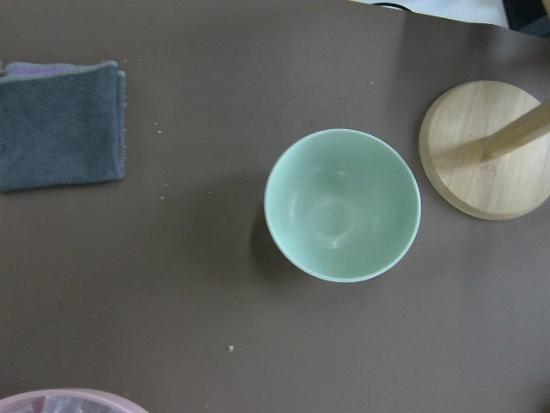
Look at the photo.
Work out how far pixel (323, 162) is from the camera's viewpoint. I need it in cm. 37.4
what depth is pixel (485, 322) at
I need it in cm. 38.2
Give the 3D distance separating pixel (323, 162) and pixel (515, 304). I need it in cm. 23.4
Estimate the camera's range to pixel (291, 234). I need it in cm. 36.5
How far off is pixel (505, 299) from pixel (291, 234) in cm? 22.1
